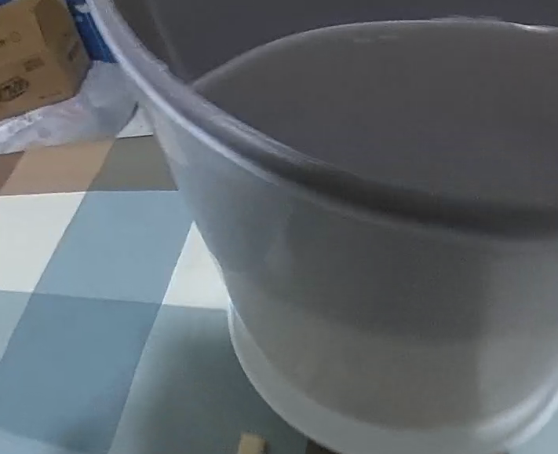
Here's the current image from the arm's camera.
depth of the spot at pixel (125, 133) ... 100.1 cm
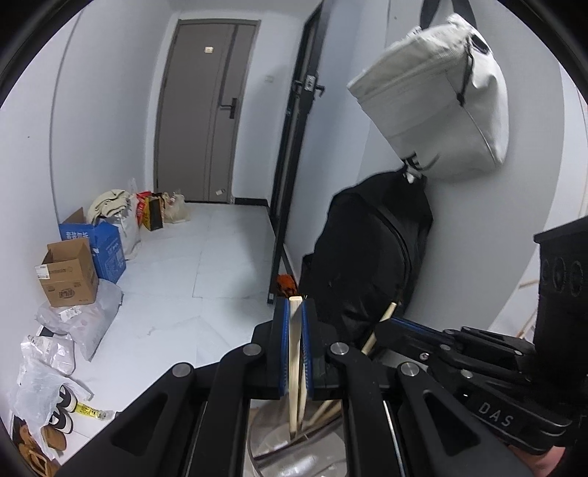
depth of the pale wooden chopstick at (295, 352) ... 11.4 cm
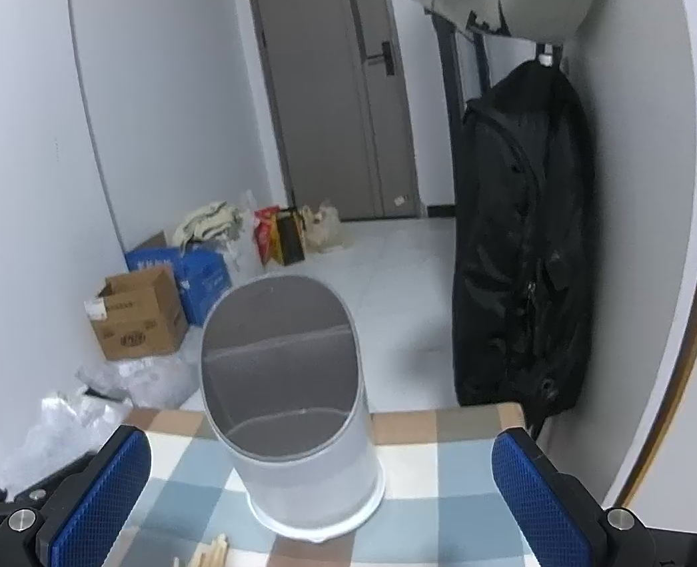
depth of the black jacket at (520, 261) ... 37.1 cm
